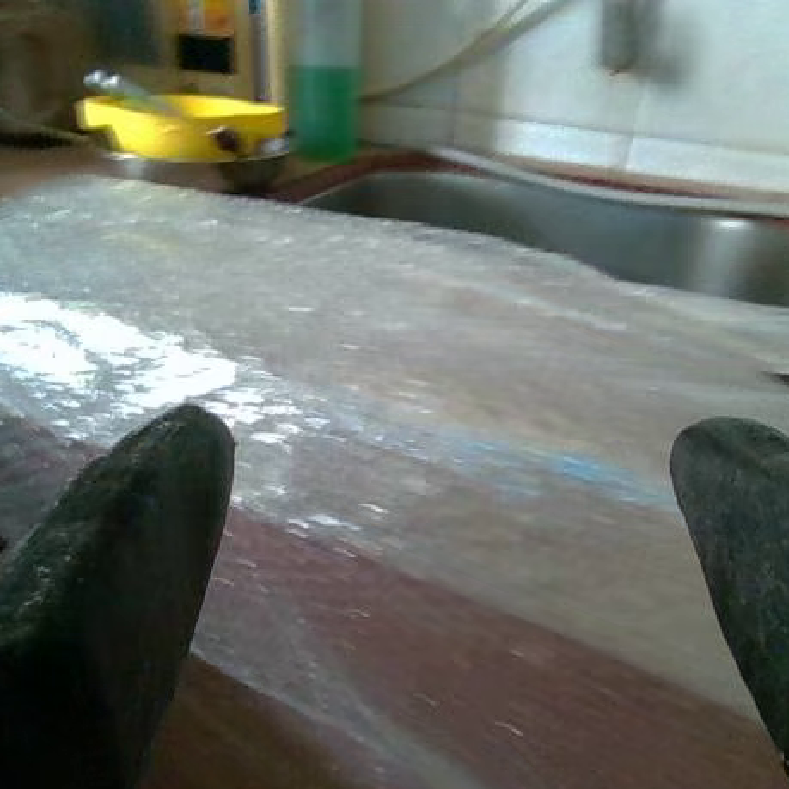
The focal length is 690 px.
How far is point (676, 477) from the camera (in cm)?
10.4
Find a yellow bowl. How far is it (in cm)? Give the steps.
Pixel: (141, 133)
Edge pixels: (83, 128), (286, 128)
Apparent size = 286 - 83 = 203 px
Physical size: about 15.5 cm
Depth = focal length * physical size / apparent size = 690 * 15.5 / 203 = 52.7 cm
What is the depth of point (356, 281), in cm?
32.4
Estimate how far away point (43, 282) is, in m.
0.318
